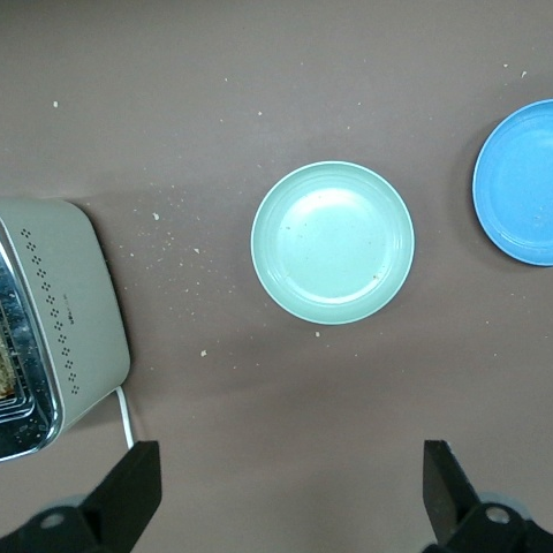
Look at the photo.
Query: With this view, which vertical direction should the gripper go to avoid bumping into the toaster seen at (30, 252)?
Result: Down
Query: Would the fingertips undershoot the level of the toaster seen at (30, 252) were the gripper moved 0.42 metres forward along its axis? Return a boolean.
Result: False
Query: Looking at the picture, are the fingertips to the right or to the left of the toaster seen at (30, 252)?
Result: Right
